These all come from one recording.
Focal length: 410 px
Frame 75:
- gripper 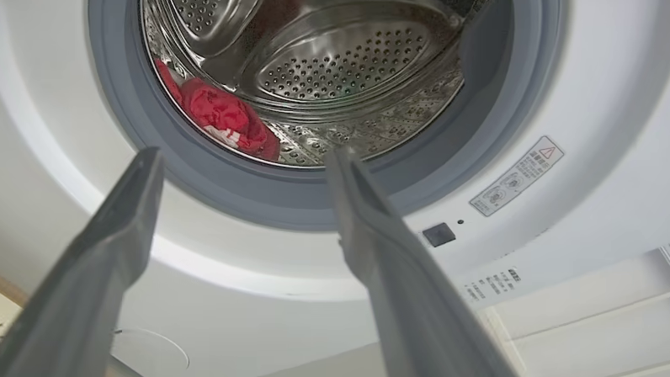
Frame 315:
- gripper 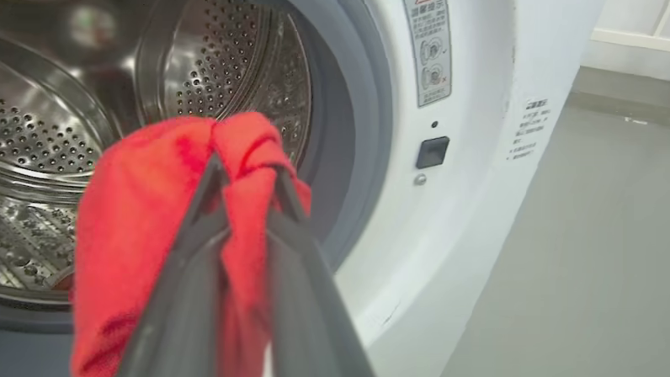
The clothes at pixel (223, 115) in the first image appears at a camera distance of 18.1 inches.
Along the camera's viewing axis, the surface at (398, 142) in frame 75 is 16.8 inches out.
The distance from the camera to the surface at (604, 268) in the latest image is 37.1 inches.
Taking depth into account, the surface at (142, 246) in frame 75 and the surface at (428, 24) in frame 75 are 27.6 inches apart.
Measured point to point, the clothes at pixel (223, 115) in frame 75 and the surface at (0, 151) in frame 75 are 8.9 inches apart.
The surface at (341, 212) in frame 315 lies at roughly 11.9 inches from the camera.
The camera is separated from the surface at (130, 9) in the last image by 19.0 inches.
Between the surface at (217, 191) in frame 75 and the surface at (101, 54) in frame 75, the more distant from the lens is the surface at (217, 191) in frame 75.
